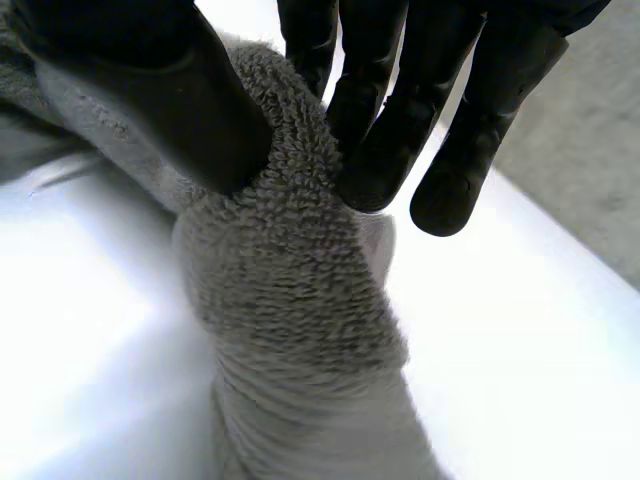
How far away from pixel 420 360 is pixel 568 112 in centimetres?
49.0

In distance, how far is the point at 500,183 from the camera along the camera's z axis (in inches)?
25.43

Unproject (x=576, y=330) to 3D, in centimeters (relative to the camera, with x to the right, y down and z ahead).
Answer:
(29.2, 10.5, 43.9)

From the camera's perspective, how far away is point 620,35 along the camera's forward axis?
53.8cm

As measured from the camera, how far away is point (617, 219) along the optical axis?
0.578 m

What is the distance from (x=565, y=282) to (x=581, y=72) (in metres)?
0.318

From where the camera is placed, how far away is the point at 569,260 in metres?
0.550

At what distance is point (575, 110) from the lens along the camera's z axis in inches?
23.16

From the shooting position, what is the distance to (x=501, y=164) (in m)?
0.675

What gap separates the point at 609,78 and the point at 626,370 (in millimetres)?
401

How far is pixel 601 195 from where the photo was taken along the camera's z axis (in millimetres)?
586

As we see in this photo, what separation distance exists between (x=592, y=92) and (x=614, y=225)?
19.9 centimetres

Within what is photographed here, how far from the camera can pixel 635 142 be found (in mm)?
547

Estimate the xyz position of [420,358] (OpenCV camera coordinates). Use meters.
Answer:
(0.090, 0.105, 0.340)

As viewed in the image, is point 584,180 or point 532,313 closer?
point 532,313

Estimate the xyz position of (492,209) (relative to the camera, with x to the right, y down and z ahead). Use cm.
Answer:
(24.8, -3.8, 55.3)

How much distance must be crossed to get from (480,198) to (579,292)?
17.3cm

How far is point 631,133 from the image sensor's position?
54.8cm

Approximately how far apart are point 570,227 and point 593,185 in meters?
0.071
